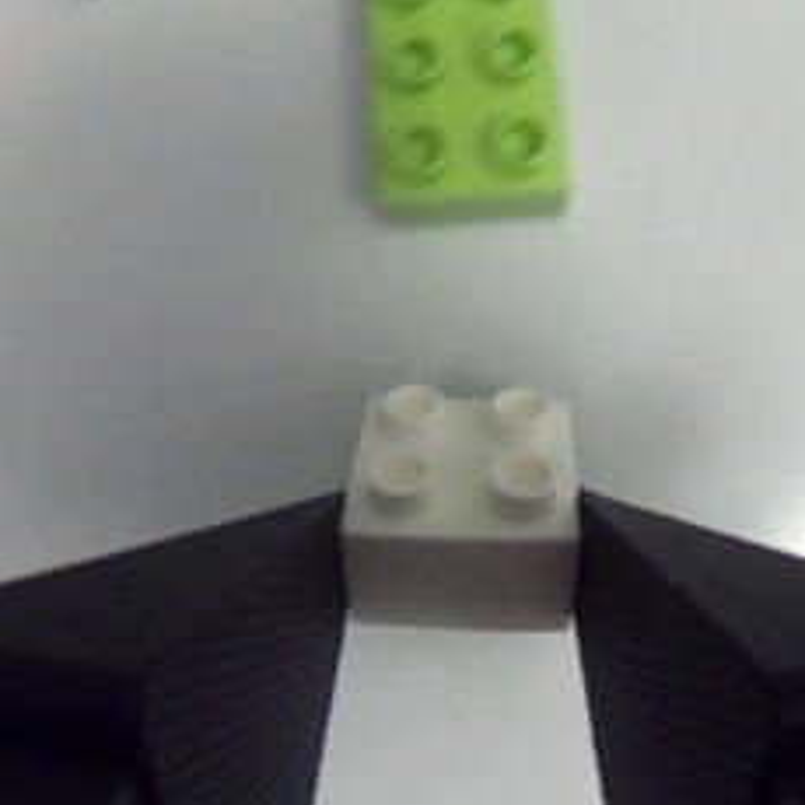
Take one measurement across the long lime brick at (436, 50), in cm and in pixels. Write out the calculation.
Actual size ≈ 2.9 cm
Opposite edges: (373, 55), (551, 43)
Size in pixels = √((551 − 373)² + (55 − 43)²) = 178 px
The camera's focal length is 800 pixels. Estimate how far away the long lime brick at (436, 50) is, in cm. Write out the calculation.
Depth = focal length × actual size / size in pixels = 800 × 2.9 / 178 = 13.0 cm
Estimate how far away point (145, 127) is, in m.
0.151
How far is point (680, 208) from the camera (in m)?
0.142
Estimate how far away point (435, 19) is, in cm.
12.9
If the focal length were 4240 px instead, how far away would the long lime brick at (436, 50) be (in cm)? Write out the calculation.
Depth = focal length × actual size / size in pixels = 4240 × 2.9 / 178 = 69.1 cm
